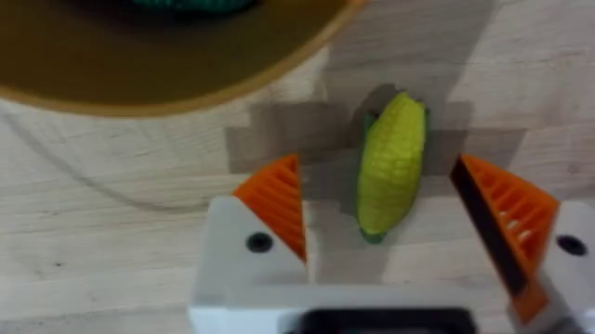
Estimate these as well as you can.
Depth-wise, of the spot at pixel [497, 287] and the small oblong yellow-green toy vegetable at [390, 165], the nearer is the small oblong yellow-green toy vegetable at [390, 165].
Depth-wise, of the spot at pixel [264, 101] and the spot at pixel [19, 296], the nearer is the spot at pixel [264, 101].
Depth-wise, of the spot at pixel [186, 207] and the spot at pixel [514, 76], the nearer is the spot at pixel [514, 76].
